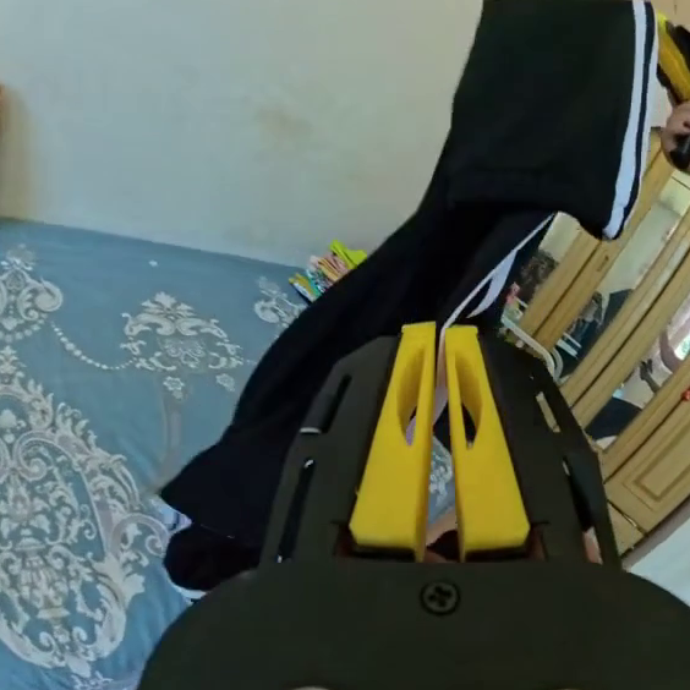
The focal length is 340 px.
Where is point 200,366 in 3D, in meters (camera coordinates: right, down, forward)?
(-0.307, 0.044, 0.711)

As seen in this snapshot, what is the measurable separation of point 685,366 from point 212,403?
169.9 centimetres

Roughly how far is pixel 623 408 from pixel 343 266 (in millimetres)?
1373

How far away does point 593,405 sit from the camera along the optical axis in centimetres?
129.4

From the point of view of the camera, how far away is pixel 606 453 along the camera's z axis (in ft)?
4.060

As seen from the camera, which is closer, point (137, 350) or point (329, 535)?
point (329, 535)

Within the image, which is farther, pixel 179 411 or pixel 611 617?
pixel 179 411

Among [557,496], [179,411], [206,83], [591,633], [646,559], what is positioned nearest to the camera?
[591,633]

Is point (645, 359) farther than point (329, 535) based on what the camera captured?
Yes

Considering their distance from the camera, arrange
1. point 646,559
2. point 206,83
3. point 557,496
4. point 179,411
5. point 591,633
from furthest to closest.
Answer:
point 646,559, point 206,83, point 179,411, point 557,496, point 591,633

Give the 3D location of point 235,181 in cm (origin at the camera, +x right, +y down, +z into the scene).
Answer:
(-37.3, -50.7, 103.4)

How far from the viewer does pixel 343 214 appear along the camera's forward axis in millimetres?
1345

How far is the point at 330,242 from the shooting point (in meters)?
1.404

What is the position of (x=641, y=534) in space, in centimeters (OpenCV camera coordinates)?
(137.7, 97.3, 110.6)

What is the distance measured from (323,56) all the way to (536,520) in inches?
48.67

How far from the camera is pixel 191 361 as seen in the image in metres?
0.711

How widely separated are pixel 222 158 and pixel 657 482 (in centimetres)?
217.5

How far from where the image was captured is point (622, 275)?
3.968 ft

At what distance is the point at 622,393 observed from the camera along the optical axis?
1.206 meters

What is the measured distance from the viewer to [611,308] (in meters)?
1.256

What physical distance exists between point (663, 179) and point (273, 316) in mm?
1713

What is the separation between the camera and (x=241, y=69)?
79.2cm

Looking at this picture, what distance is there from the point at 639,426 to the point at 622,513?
47.3 cm
